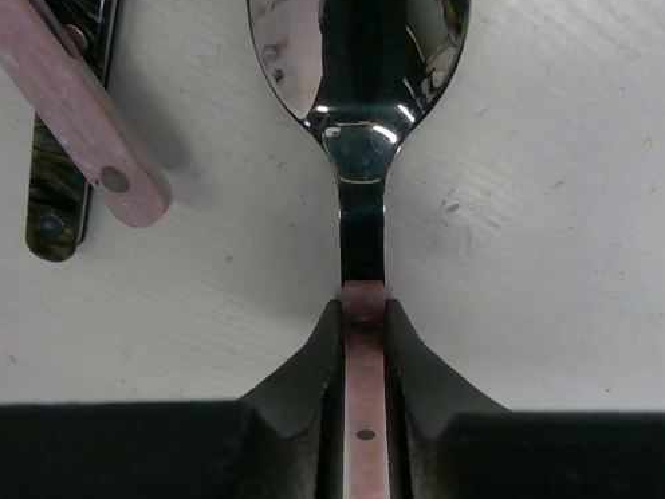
Input: At what distance from the camera does the surface at x=645, y=152 appear?
(a) 222 millimetres (b) 121 millimetres
Output: b
Input: How far is the pink-handled spoon at x=359, y=26 from where the picture was taken?
(a) 367 millimetres (b) 191 millimetres (c) 99 millimetres (d) 52 millimetres
Output: c
Input: distance from the pink-handled spoon at x=359, y=26 to the surface at x=381, y=232?
(a) 48 millimetres (b) 88 millimetres (c) 162 millimetres (d) 300 millimetres
Output: a
Input: In terms of distance to the camera, which is greater: the surface at x=422, y=12 or the surface at x=254, y=248?
(a) the surface at x=422, y=12 (b) the surface at x=254, y=248
Output: b
